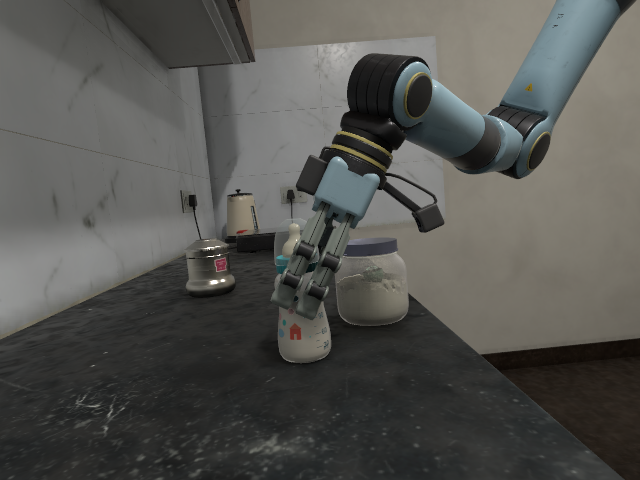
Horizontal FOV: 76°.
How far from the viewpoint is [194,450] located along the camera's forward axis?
277 millimetres

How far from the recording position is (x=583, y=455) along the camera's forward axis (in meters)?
0.24

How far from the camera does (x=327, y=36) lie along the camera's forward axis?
81.23 inches

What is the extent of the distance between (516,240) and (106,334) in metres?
2.13

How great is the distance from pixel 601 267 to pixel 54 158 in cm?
253.2

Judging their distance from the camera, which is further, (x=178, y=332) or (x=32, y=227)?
(x=32, y=227)

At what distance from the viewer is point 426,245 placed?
86.07 inches

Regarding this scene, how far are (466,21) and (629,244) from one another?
1.49 meters

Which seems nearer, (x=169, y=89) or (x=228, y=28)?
(x=228, y=28)

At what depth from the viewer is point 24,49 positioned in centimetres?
71.7

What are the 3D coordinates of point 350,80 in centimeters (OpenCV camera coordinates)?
(3.0, -15.7, 40.3)

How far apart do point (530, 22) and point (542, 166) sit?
0.74 m

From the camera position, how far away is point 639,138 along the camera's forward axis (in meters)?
2.18

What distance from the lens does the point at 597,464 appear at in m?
0.23

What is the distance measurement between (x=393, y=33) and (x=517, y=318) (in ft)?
5.41

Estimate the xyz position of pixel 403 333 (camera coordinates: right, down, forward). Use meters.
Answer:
(0.096, 0.108, 0.473)

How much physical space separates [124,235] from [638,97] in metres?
2.56

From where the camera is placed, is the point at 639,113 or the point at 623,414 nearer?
the point at 623,414

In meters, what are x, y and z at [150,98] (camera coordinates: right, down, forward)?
(-0.551, -0.460, 1.330)

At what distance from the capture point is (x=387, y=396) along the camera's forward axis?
329 mm

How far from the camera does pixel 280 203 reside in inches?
83.62

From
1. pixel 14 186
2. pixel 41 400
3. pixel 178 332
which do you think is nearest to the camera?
pixel 41 400

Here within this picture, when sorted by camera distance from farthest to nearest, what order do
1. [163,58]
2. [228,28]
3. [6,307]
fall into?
[163,58], [228,28], [6,307]
